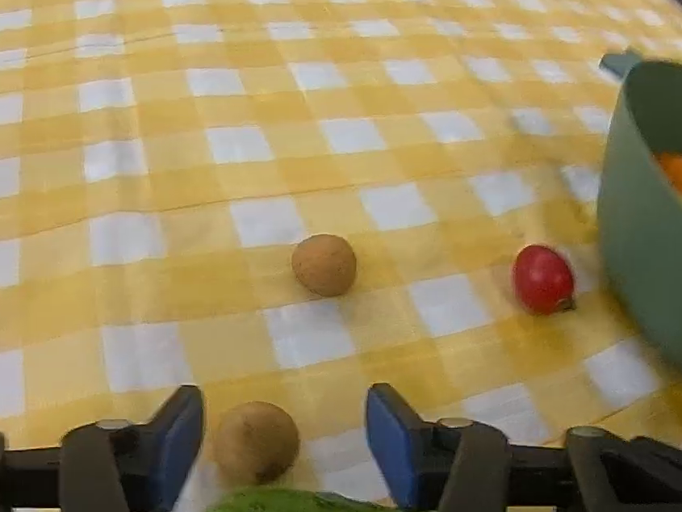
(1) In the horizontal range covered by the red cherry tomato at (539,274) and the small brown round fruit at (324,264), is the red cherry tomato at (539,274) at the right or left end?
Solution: right
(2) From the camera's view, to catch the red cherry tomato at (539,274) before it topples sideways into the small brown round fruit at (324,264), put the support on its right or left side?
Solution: left
